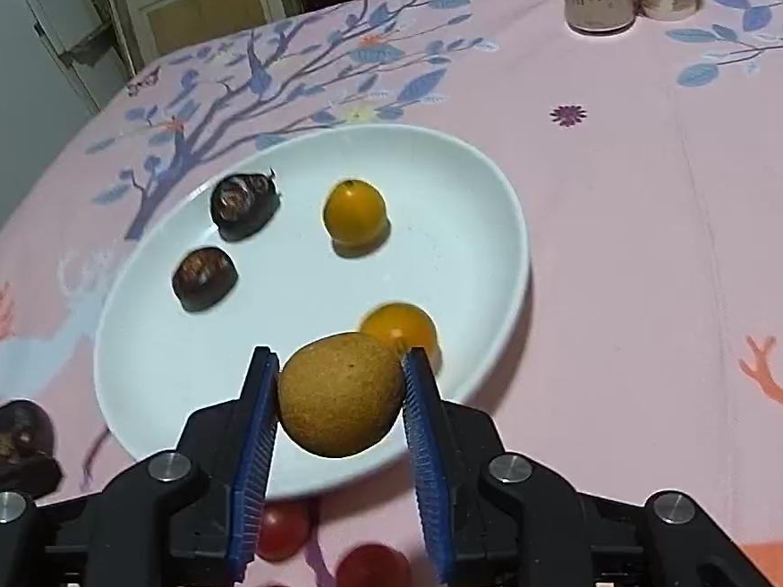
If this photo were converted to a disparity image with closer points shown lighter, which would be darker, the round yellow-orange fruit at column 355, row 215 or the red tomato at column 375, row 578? The round yellow-orange fruit
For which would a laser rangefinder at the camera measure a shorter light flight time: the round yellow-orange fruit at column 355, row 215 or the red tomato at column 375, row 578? The red tomato
